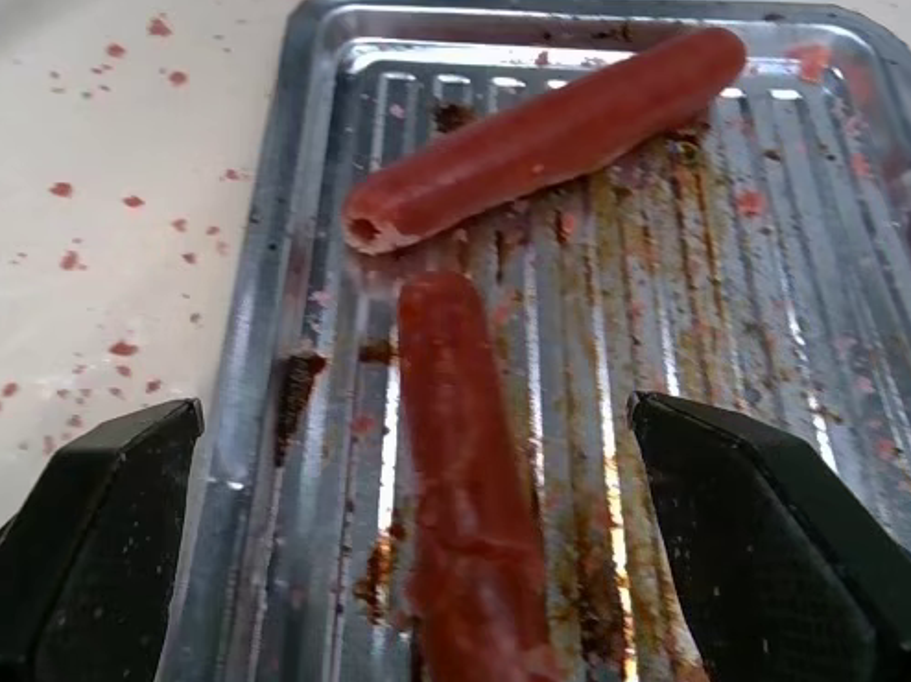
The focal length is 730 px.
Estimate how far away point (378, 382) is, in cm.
13.0
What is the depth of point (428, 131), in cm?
15.8
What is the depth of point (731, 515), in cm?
7.6
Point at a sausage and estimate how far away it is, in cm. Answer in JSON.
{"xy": [474, 553], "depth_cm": 9.9}
